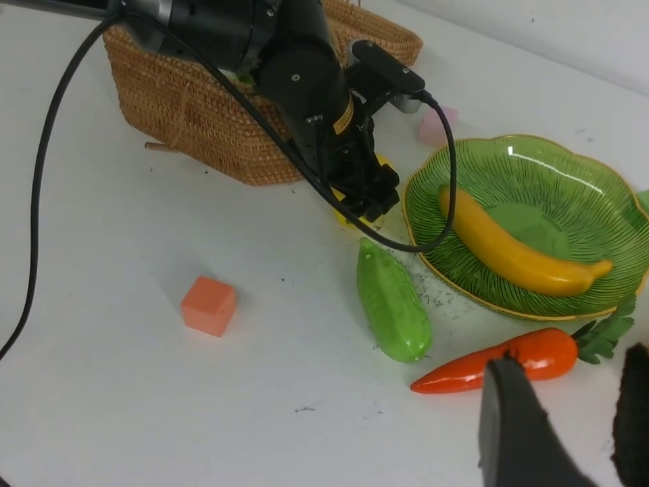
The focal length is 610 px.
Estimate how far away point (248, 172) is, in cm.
66.2
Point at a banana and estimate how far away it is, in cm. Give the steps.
Position in the image: (545, 274)
Edges: (454, 220), (590, 286)
Apparent span = √((590 − 454)² + (286 − 220)²) = 151 px
Actual span ≈ 13.8 cm
Depth = focal length × actual span / apparent span = 610 × 13.8 / 151 = 55.7 cm
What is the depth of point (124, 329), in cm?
56.5
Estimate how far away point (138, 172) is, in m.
0.699
